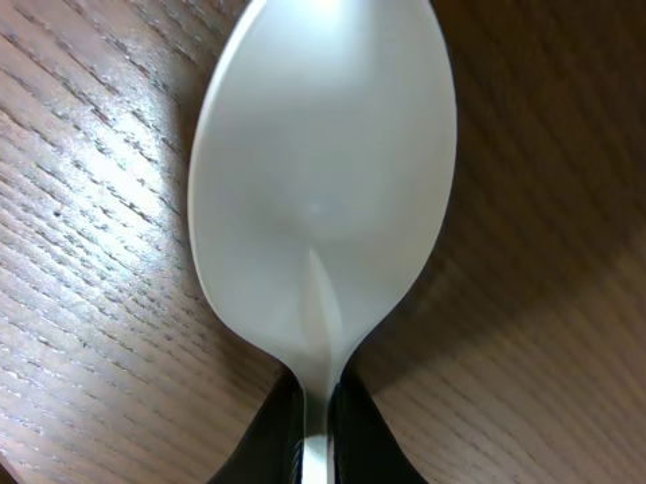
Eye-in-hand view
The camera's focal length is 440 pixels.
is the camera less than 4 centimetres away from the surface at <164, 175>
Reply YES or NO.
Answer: NO
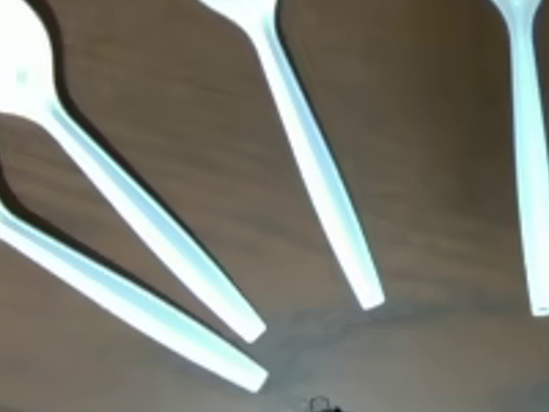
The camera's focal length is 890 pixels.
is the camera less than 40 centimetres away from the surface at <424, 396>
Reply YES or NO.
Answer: YES
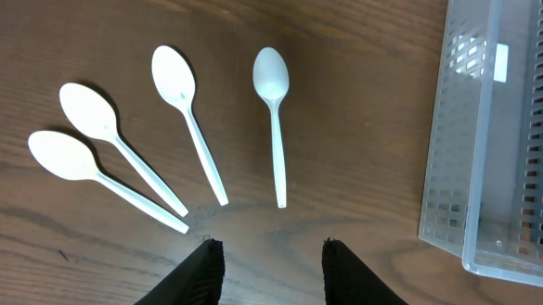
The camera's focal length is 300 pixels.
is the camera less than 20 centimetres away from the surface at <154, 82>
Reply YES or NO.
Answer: NO
